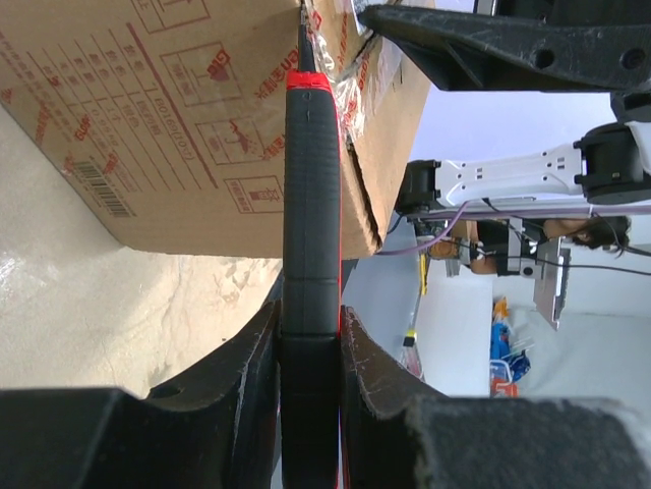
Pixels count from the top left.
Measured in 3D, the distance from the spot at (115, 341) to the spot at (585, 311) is 3.59 metres.
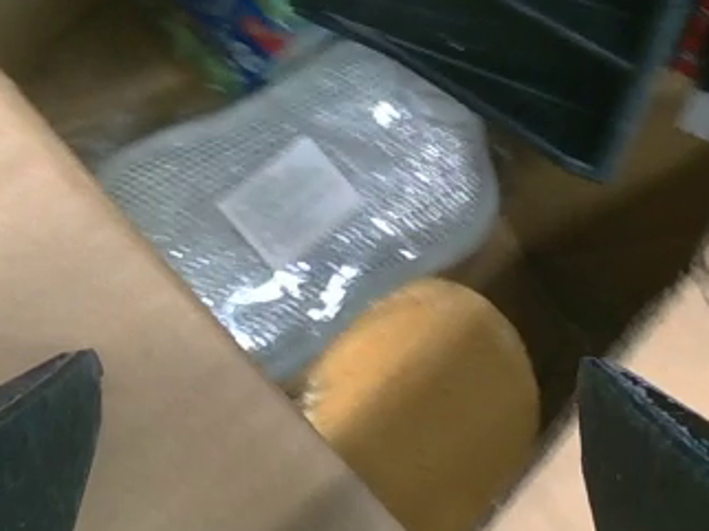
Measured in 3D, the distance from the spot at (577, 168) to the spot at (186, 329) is 0.08 metres.
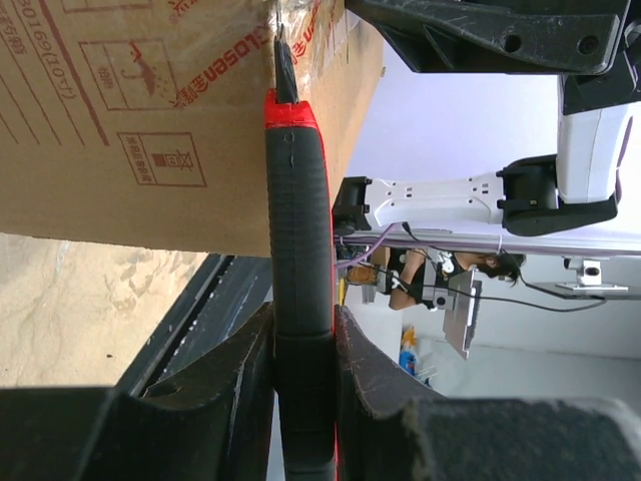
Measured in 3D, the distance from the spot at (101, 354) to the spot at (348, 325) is 0.26 metres.
